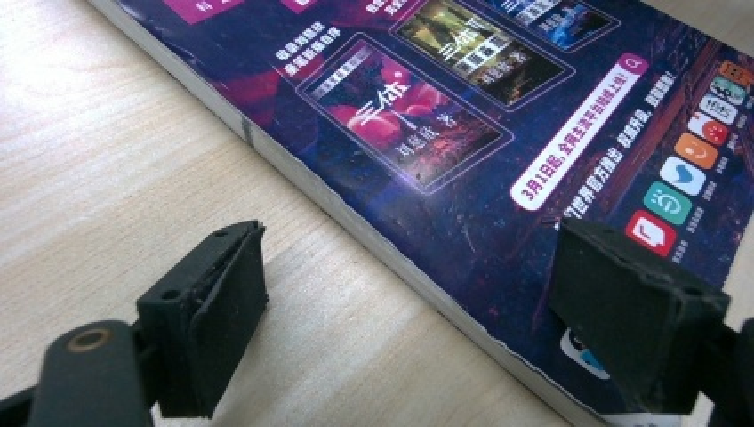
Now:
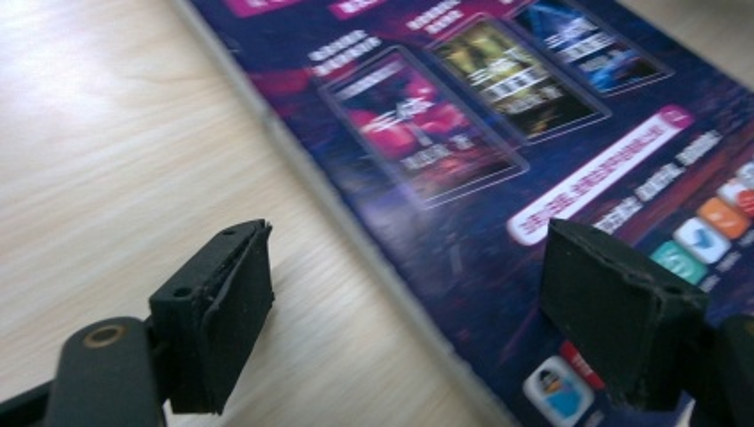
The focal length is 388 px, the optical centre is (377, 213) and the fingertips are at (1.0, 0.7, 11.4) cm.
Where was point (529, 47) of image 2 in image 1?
[486, 15]
